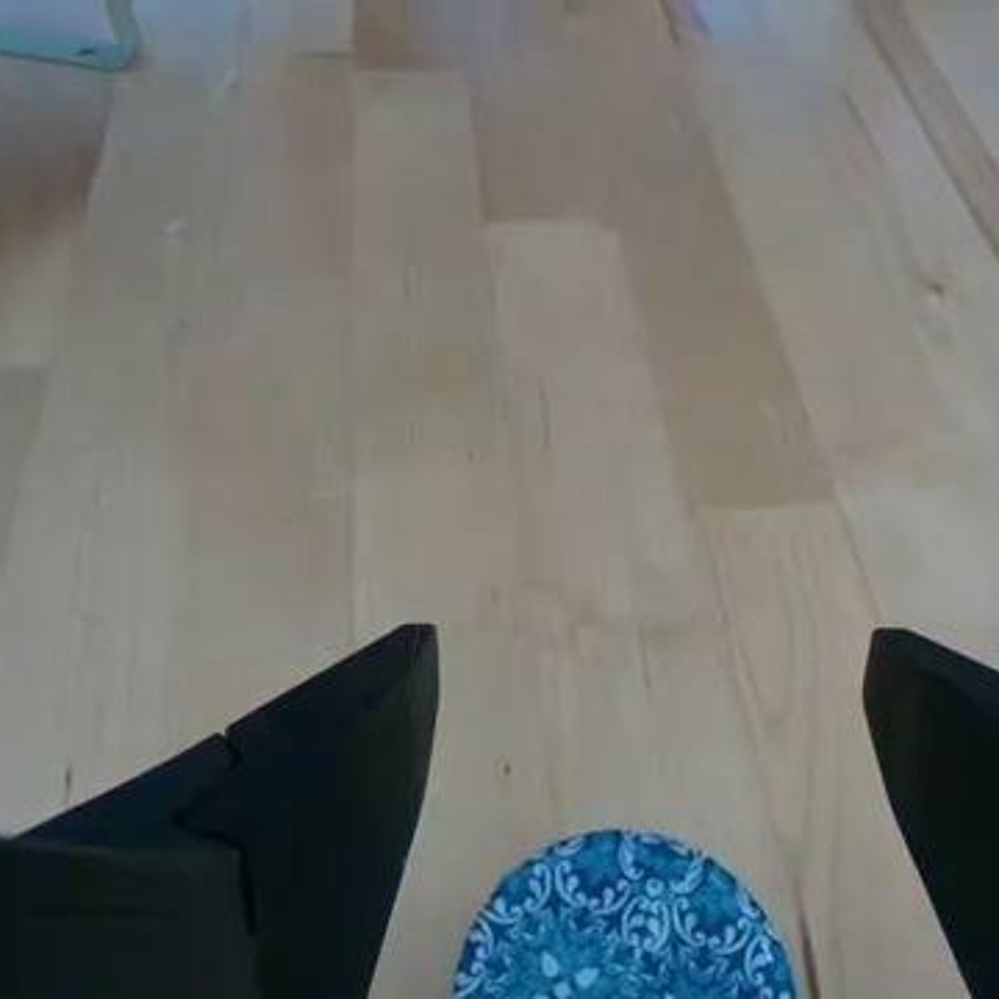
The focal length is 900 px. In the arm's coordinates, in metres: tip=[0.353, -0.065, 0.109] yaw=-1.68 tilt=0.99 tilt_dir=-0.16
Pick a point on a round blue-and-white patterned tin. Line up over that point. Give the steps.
Round blue-and-white patterned tin: pixel (628, 917)
Spot straight below the gripper: (592, 852)
Gap right in the picture ~ 0.006 m
Gap up in the picture ~ -0.011 m
Picture right, in the arm's axes = (cos(yaw), sin(yaw)) = (cos(-1.68), sin(-1.68)) = (-0.109, -0.994)
Picture up, in the arm's axes = (-sin(yaw), cos(yaw)) = (0.994, -0.109)
Move = gap right * picture right + gap up * picture up = 0.006 * (-0.109, -0.994) + (-0.011) * (0.994, -0.109) = (-0.012, -0.005) m
New position = tip + move = (0.353, -0.065) + (-0.012, -0.005) = (0.341, -0.070) m
Distance to move = sqrt((-0.012)**2 + (-0.005)**2) = 0.013 m
Lined up to begin with (within 0.02 m)? 0.013 < 0.02, so yes
